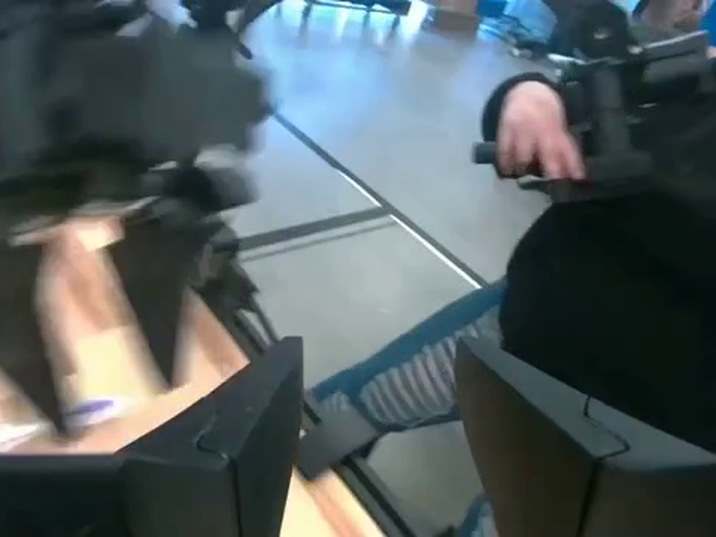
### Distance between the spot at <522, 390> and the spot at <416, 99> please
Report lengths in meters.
3.856 m

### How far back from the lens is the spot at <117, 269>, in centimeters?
22.0 cm

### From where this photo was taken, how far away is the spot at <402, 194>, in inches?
95.9 in

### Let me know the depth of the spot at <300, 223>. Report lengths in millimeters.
1984 mm

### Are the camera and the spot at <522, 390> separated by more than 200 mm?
No

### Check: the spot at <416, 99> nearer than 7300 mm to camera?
Yes

